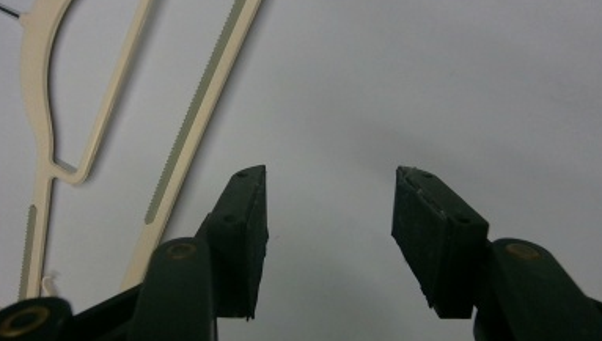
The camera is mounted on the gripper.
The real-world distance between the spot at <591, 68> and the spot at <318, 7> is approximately 14 cm.
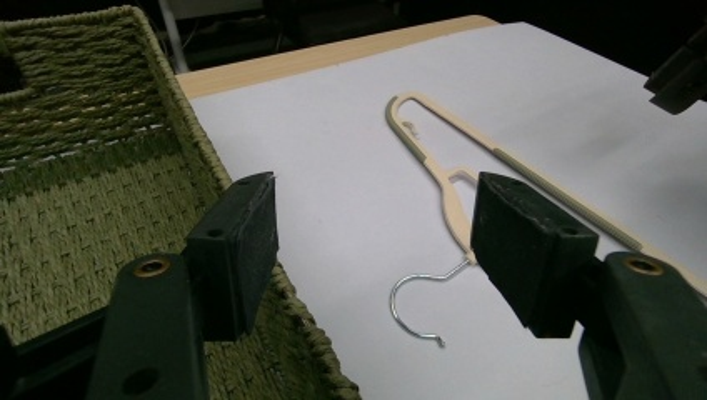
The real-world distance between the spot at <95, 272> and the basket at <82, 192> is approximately 9 cm.
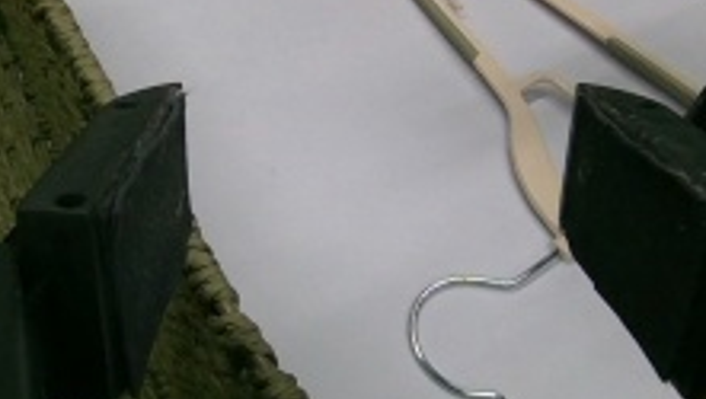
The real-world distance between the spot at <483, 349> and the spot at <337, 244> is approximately 7 cm.
